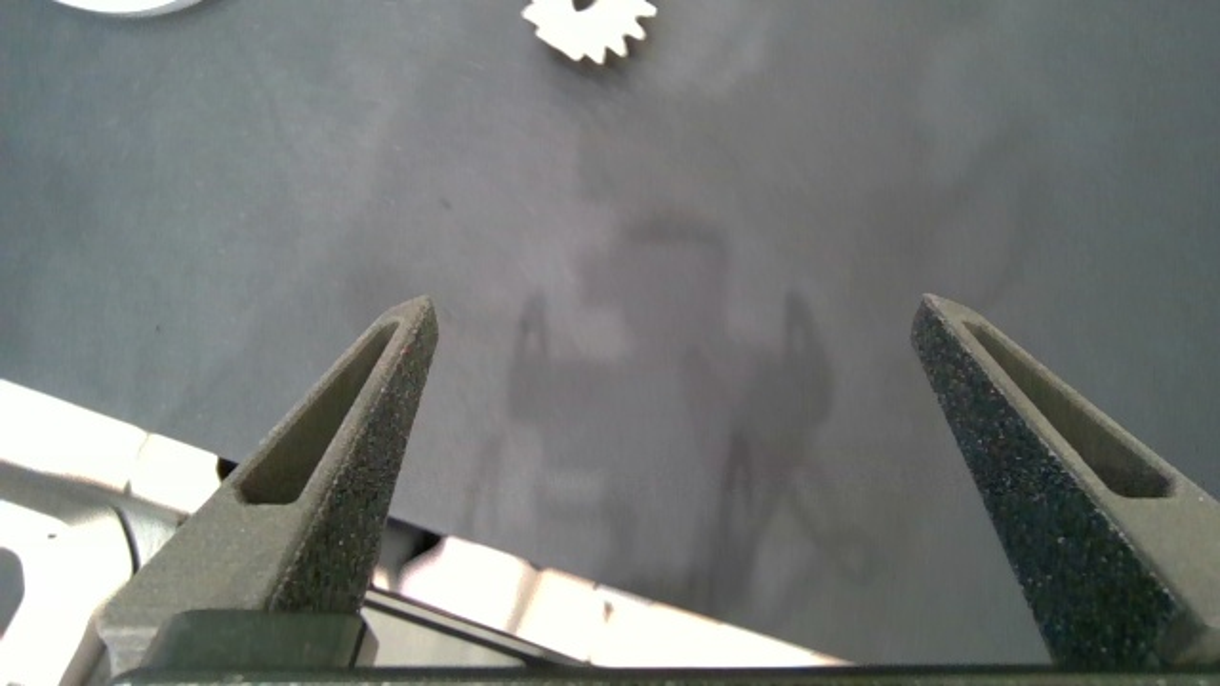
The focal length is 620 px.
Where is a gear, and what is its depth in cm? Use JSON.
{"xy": [586, 31], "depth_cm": 22.1}
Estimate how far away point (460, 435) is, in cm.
26.8
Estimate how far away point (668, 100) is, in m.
0.238
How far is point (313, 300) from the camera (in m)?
0.260
